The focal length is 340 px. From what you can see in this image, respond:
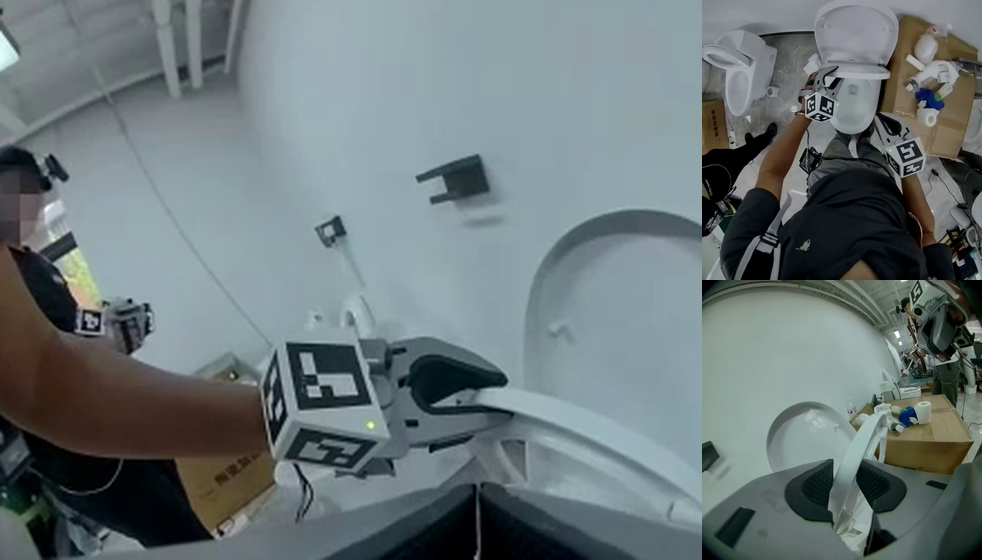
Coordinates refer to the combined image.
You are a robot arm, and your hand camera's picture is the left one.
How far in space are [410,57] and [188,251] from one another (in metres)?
2.24

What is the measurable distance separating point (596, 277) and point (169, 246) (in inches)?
109.21

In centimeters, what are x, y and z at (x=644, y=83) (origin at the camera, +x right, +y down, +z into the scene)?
(41.1, -32.7, 35.3)

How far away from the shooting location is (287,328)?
9.120 feet

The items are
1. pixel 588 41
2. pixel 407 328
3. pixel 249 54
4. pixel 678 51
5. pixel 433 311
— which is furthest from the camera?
pixel 249 54

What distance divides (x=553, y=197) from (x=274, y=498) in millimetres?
1831

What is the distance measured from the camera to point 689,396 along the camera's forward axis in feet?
0.84

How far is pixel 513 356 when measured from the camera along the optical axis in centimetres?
97.0

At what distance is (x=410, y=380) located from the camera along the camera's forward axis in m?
0.27

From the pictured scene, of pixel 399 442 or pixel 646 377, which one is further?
pixel 646 377

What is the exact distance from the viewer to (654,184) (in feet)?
1.30

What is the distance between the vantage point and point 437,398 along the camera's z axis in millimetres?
309

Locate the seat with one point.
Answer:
(629, 456)

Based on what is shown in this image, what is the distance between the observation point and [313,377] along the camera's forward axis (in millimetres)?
225

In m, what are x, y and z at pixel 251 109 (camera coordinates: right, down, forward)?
(-0.780, -1.229, 2.523)

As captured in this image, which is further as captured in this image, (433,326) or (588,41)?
(433,326)

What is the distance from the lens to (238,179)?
2671mm

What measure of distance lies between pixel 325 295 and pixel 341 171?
1.38 m
